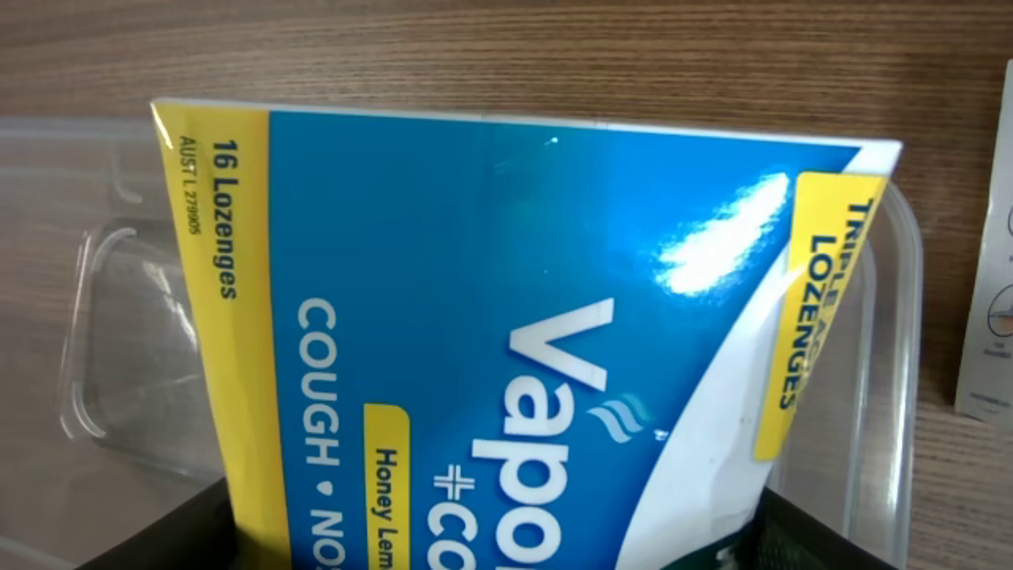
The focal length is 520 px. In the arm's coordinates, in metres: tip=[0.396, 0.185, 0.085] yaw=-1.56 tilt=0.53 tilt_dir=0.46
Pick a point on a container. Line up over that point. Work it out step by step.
Container: pixel (106, 429)
Spot straight below the gripper: (500, 471)
Error right in the picture ≈ -0.220 m
Error up in the picture ≈ -0.031 m (as if seen from straight overhead; perspective puts the point's pixel above the landing spot)
Picture right, in the arm's axes = (cos(yaw), sin(yaw)) = (cos(-1.56), sin(-1.56)) = (0.011, -1.000)
Picture up, in the arm's axes = (-sin(yaw), cos(yaw)) = (1.000, 0.011)
Move = error right × picture right + error up × picture up = -0.220 × (0.011, -1.000) + (-0.031) × (1.000, 0.011) = (-0.033, 0.220) m
Target = tip + move = (0.396, 0.185) + (-0.033, 0.220) = (0.363, 0.405) m
Length of the move = √((-0.033)² + 0.220²) = 0.222 m
Lined up before moving (within 0.02 m)? 0.222 ≥ 0.02, so no
